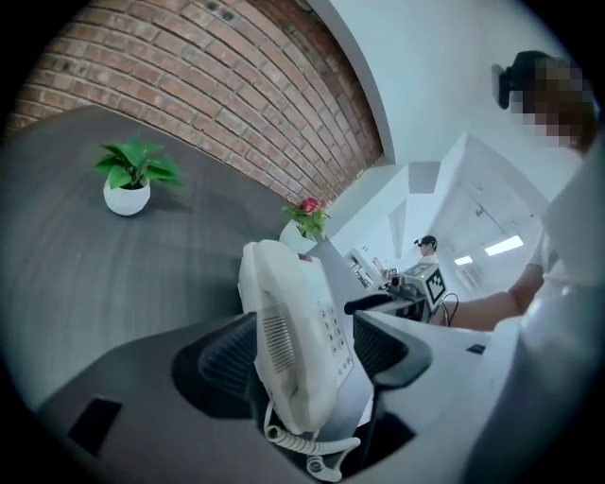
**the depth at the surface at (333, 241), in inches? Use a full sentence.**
The camera sees the surface at (333, 241) at a depth of 39.1 in.

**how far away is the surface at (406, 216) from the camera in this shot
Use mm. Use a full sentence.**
The surface at (406, 216) has a depth from the camera of 1466 mm.

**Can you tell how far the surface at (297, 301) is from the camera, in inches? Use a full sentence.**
The surface at (297, 301) has a depth from the camera of 4.8 in.

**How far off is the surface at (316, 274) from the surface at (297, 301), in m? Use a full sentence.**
The distance separating the surface at (297, 301) and the surface at (316, 274) is roughly 0.121 m.

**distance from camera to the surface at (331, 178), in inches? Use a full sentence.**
The surface at (331, 178) is at a depth of 32.4 in.

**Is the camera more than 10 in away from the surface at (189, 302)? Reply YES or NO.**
NO

